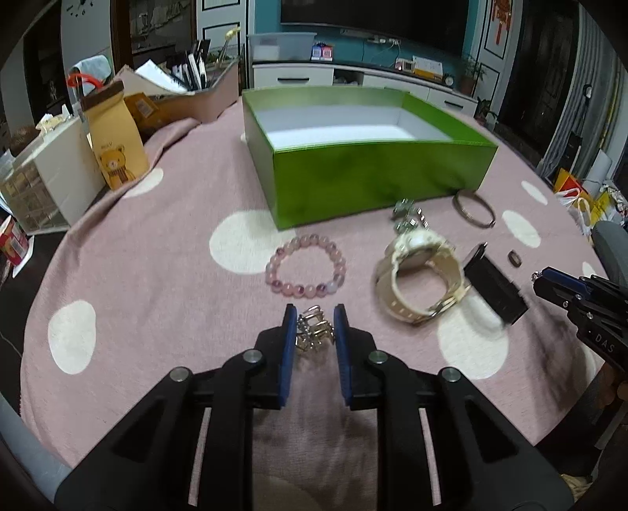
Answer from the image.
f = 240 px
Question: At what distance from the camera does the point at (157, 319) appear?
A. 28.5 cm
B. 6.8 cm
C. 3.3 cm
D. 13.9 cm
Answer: D. 13.9 cm

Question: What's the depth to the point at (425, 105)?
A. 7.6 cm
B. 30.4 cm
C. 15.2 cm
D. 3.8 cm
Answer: B. 30.4 cm

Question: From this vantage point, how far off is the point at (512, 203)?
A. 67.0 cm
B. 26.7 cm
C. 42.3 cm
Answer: B. 26.7 cm

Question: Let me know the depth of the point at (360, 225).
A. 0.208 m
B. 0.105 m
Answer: A. 0.208 m

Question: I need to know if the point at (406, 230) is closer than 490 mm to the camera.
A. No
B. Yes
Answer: B. Yes

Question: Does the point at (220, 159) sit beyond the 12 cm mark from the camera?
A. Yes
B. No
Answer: A. Yes

